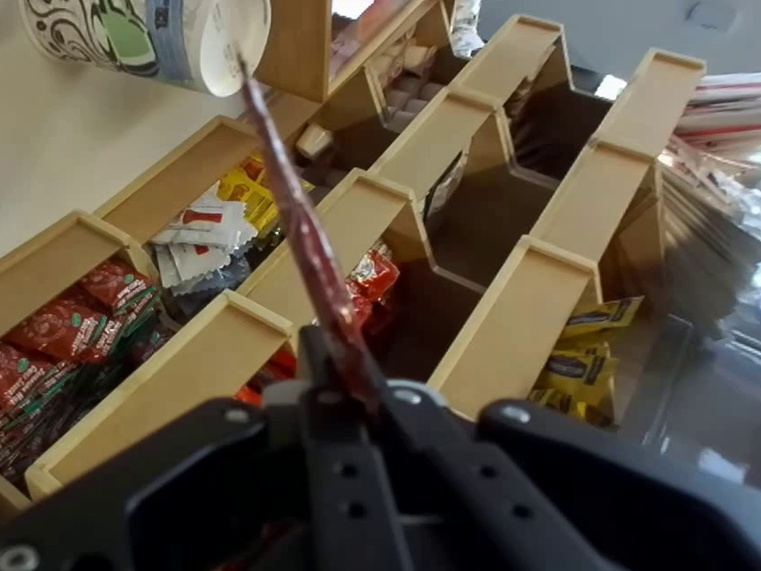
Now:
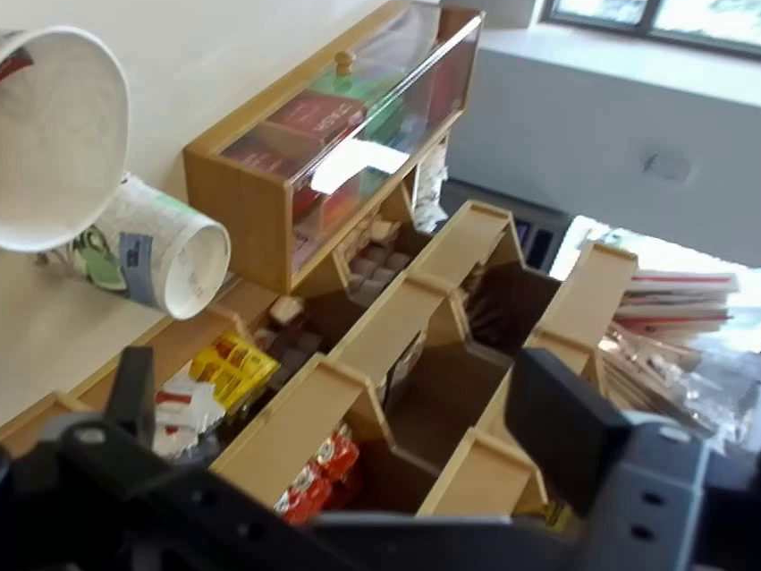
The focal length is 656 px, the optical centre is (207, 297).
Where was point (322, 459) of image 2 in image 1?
[361, 278]
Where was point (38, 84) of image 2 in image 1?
out of view
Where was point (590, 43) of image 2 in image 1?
out of view
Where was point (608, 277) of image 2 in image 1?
[669, 89]
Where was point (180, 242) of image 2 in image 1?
out of view
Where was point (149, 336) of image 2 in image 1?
[172, 158]
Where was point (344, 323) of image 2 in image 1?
[378, 150]
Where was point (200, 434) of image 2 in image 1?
[232, 255]
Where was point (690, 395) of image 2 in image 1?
[751, 211]
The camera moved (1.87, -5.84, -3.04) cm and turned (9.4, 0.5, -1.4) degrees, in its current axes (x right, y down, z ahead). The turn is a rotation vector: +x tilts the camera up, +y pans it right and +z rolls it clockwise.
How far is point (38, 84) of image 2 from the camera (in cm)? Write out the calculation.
Same point in image 1: out of view, so can't triangulate
Estimated depth ≈ 29.2 cm
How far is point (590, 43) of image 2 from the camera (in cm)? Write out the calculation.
Same point in image 1: out of view, so can't triangulate
Estimated depth ≈ 241.2 cm
